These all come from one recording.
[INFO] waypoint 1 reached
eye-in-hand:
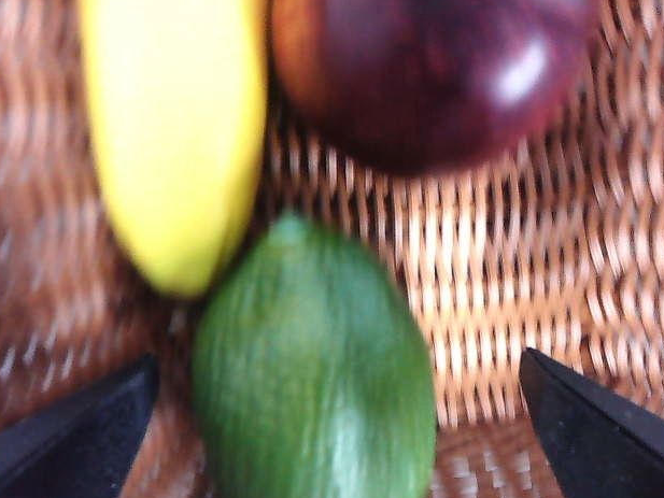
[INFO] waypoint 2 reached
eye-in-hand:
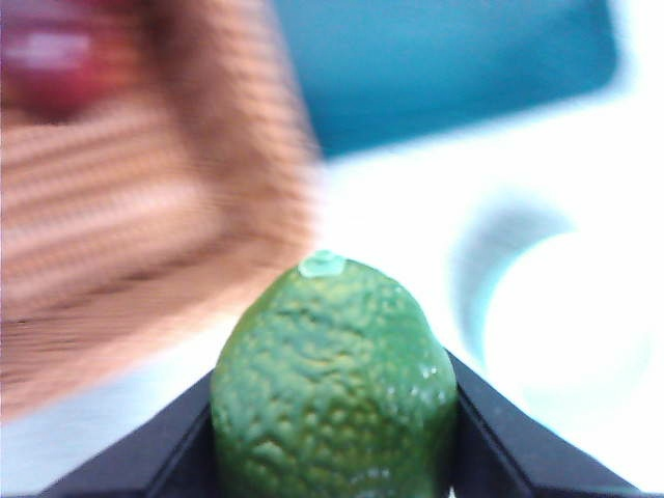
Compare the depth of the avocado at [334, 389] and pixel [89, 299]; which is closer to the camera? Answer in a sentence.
Between pixel [89, 299] and the avocado at [334, 389], the nearer to the camera turns out to be the avocado at [334, 389].
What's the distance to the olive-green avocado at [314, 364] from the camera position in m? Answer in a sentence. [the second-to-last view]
Seen from the camera, the olive-green avocado at [314, 364] lies at a depth of 0.100m.
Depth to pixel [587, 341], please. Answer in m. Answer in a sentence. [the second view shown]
The range from the camera to pixel [587, 341] is 0.342m.
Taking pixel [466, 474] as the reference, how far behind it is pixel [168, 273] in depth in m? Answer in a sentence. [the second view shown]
The extra depth of pixel [168, 273] over pixel [466, 474] is 0.164m.
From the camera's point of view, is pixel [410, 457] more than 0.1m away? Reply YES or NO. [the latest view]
NO
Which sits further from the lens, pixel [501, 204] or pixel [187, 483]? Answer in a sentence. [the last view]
Comparing pixel [187, 483] with pixel [501, 204], the object at greater depth is pixel [501, 204].
